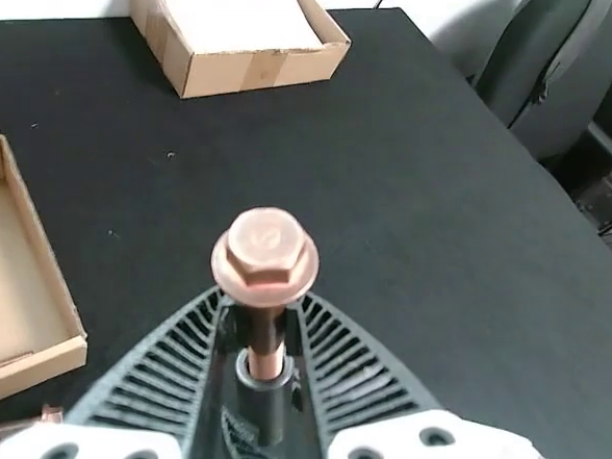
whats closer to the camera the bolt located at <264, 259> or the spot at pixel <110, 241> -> Looks like the bolt located at <264, 259>.
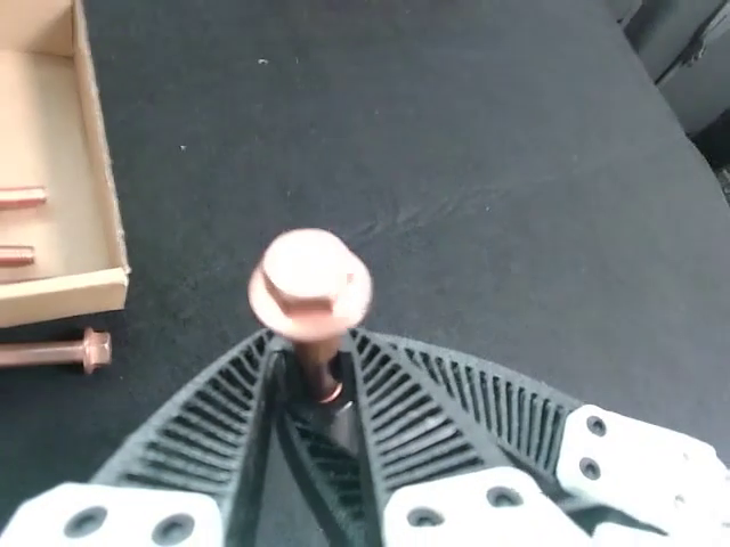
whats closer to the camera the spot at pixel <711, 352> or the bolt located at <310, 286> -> Looks like the bolt located at <310, 286>.
